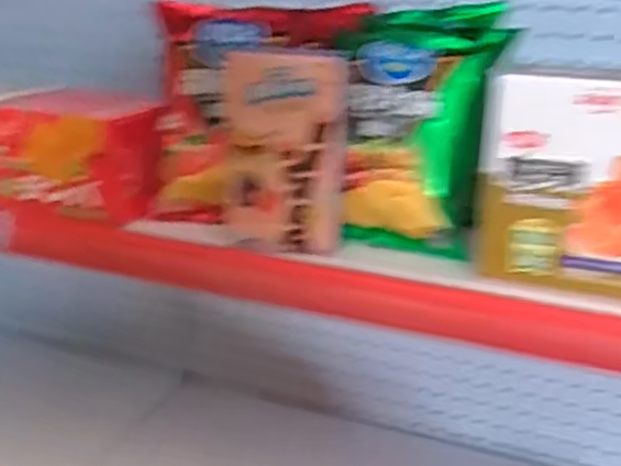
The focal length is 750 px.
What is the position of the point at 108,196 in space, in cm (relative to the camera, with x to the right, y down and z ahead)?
(-17.3, -3.2, 64.3)

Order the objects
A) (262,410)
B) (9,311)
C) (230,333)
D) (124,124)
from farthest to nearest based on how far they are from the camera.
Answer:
(9,311) → (262,410) → (230,333) → (124,124)

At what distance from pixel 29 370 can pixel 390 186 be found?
1476 millimetres

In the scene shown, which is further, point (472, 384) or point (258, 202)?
point (472, 384)

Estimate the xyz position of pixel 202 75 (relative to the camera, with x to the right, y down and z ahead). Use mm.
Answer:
(-89, -131, 623)

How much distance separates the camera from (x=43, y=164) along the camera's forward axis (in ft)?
2.093

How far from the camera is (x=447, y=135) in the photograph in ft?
1.848

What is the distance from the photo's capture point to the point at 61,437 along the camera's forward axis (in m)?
1.849

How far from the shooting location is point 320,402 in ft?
3.890

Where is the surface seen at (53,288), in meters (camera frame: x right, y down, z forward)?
(-0.568, 0.123, 1.656)

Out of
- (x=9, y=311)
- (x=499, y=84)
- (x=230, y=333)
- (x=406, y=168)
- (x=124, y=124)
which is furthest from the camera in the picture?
(x=9, y=311)

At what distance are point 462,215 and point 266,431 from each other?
0.705 metres

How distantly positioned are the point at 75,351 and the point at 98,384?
0.108 meters

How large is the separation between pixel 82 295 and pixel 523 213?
1334 mm

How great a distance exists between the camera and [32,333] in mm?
1762

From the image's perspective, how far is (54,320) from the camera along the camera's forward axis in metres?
1.724

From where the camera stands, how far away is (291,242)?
0.584 meters

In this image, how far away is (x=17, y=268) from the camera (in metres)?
1.601

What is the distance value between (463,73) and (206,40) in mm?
217

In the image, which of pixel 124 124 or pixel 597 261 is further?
pixel 124 124

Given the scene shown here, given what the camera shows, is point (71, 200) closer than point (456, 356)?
Yes

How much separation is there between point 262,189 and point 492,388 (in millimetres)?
459

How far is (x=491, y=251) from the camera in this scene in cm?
52.8
